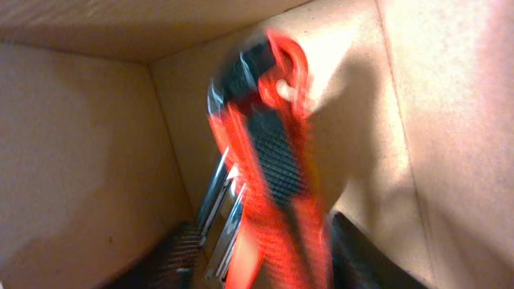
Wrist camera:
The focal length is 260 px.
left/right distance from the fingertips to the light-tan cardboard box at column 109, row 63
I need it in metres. 0.076 metres left
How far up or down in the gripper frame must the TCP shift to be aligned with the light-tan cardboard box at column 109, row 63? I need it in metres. 0.053 metres up
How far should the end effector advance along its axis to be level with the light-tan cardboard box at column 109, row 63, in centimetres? Approximately 6.7 centimetres
